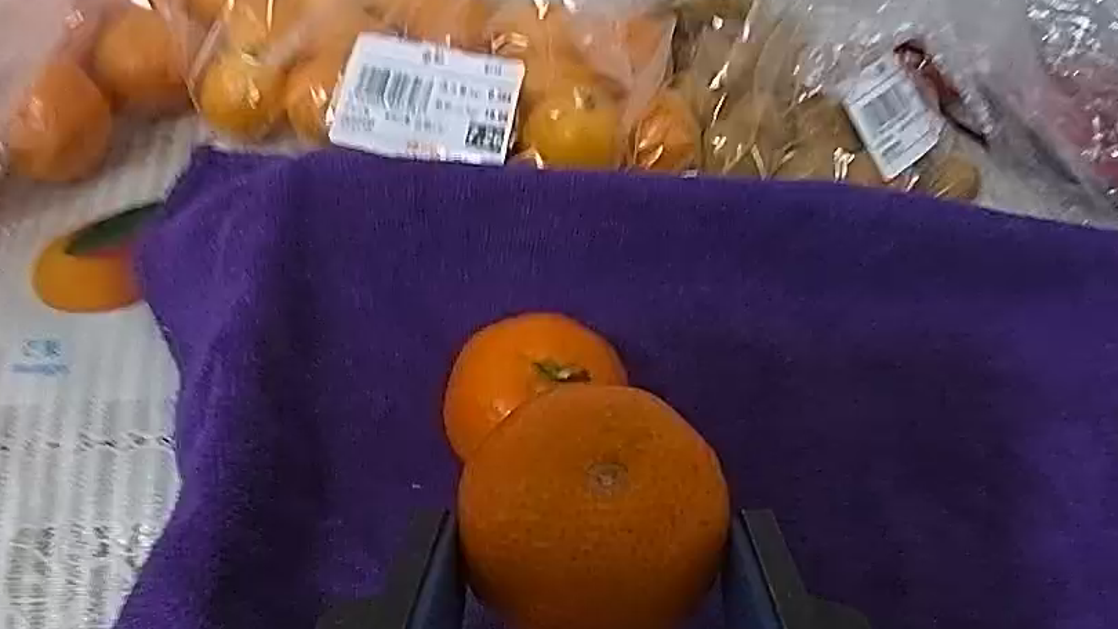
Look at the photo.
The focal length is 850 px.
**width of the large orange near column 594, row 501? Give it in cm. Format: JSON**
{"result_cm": 3.8}

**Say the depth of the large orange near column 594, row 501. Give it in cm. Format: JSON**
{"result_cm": 10.9}

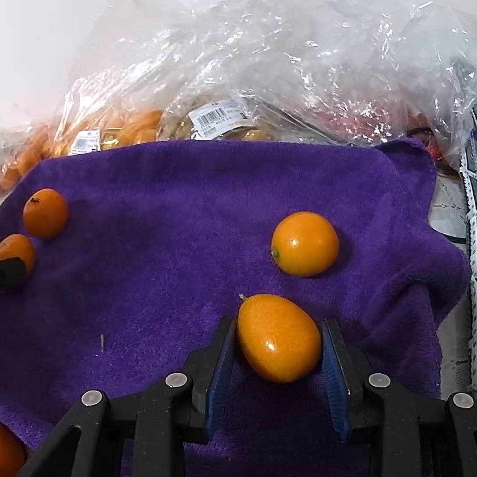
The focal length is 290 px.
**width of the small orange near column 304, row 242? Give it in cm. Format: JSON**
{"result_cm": 3.4}

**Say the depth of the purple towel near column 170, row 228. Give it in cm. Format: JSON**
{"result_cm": 18.1}

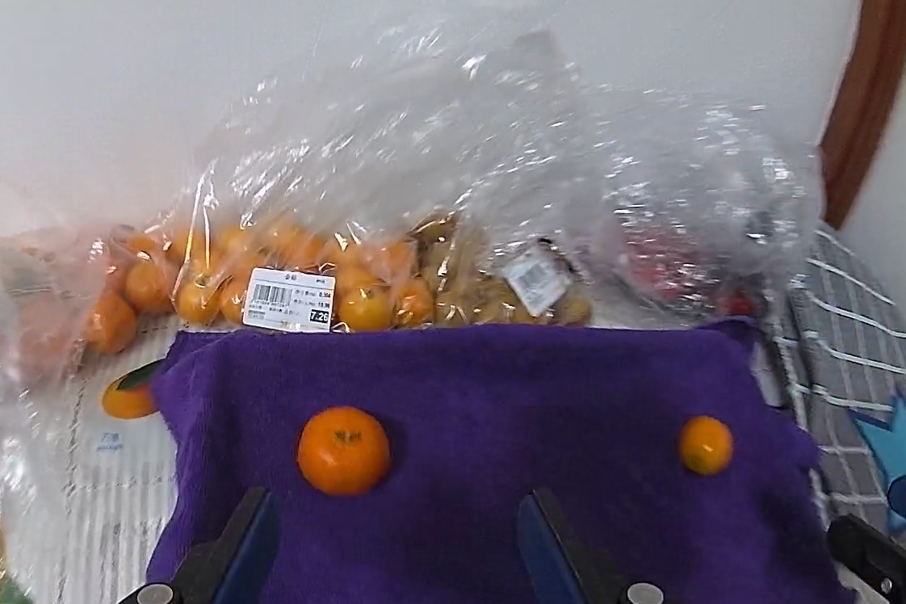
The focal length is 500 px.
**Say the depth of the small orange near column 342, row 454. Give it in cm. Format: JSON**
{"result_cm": 21.8}

